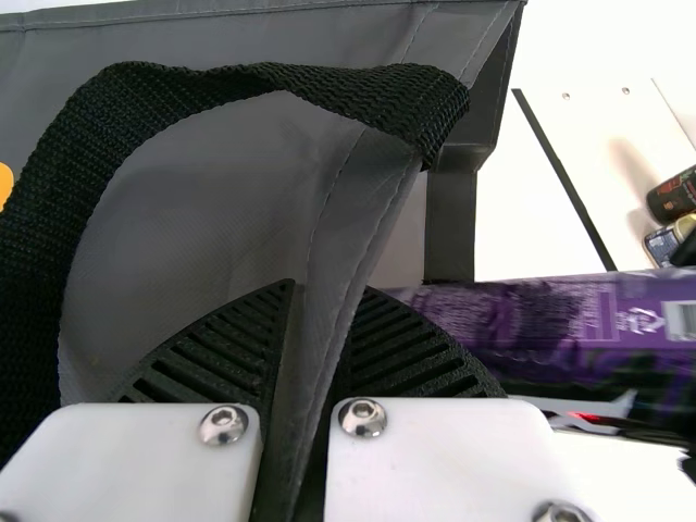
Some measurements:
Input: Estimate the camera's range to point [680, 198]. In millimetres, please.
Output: approx. 536 millimetres
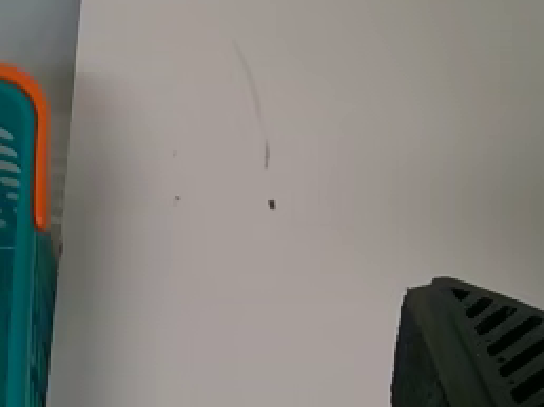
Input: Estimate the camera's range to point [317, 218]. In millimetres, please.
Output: approx. 507 millimetres
